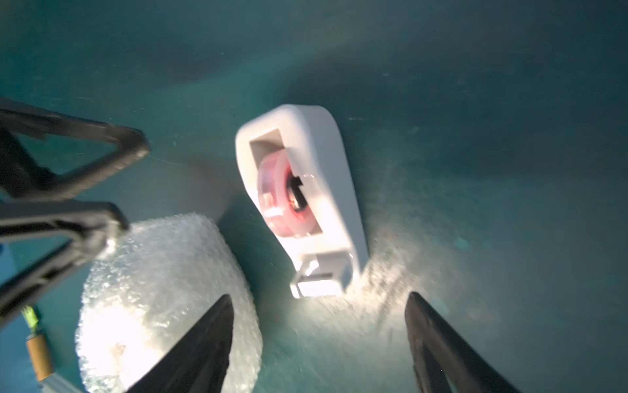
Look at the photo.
The hand is nearer to either the pink tape roll seen at (291, 220) or the white tape dispenser seen at (293, 167), and that one is the pink tape roll.
